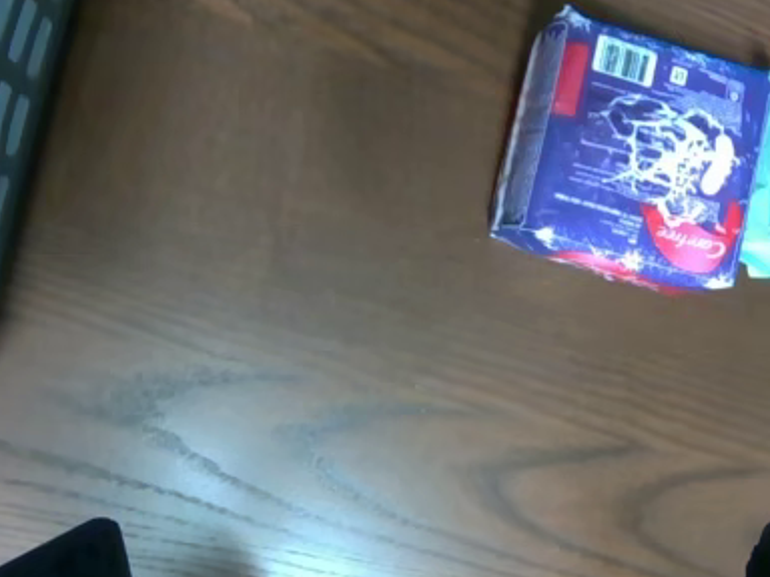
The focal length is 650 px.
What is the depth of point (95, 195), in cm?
34.1
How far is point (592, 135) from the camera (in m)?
0.33
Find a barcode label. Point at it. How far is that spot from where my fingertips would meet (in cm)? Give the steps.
Where the fingertips would meet: at (428, 558), depth ≈ 9.5 cm
Barcode label: at (628, 63), depth ≈ 32.8 cm
Ahead = object depth − fingertip depth = 32.8 − 9.5 = 23.3 cm
Right of the fingertips ≈ 9.9 cm
Down from the fingertips ≈ -16.8 cm
Distance = √(ahead² + right² + down²) = √(23.3² + 9.9² + (-16.8)²) = 30.4 cm
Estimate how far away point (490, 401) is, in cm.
38.7
